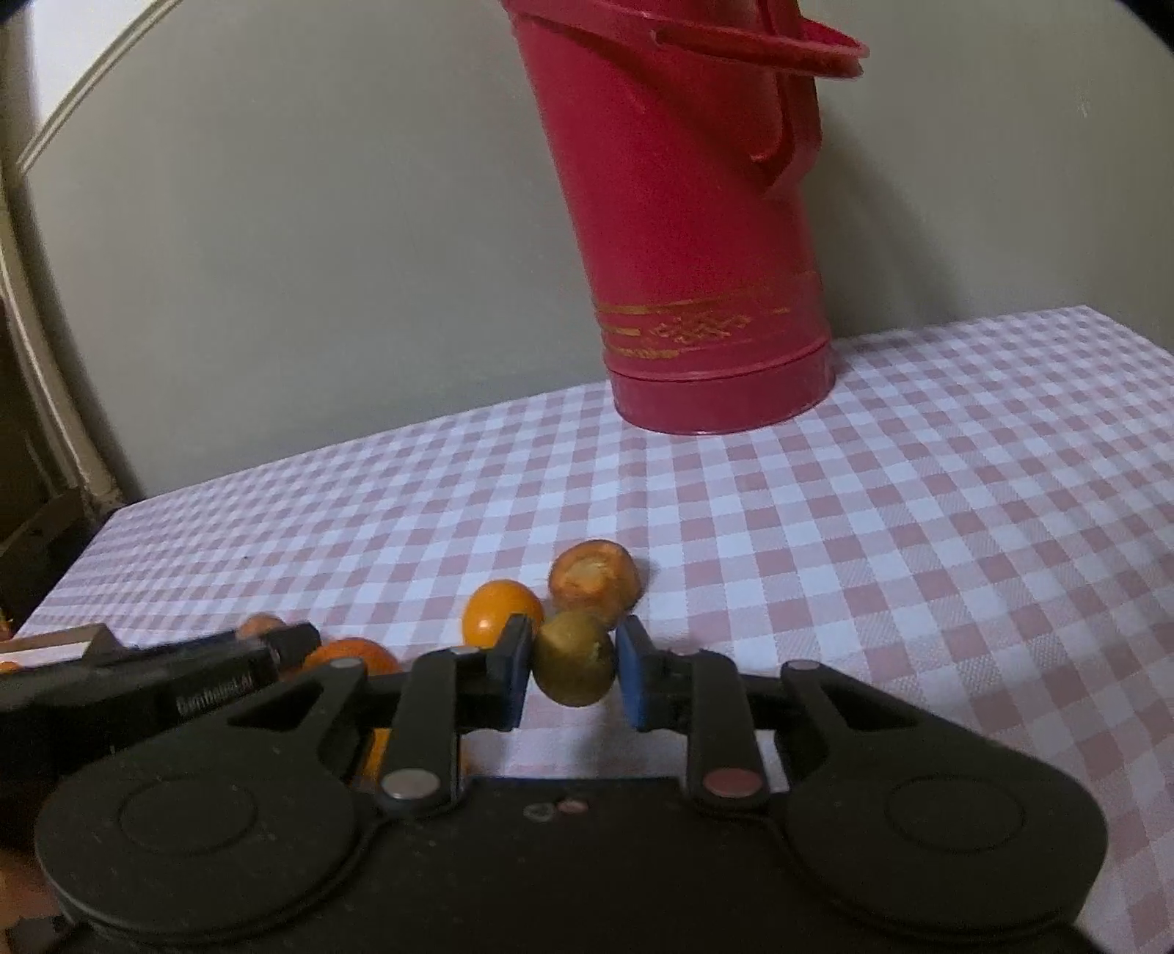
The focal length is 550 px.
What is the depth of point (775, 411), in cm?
29.1
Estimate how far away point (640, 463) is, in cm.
29.8
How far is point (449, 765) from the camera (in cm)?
6.1
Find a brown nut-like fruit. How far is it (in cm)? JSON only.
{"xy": [596, 574], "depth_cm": 19.6}
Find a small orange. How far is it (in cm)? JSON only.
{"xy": [495, 601], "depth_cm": 19.1}
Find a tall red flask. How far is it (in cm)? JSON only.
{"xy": [679, 111], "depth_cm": 20.9}
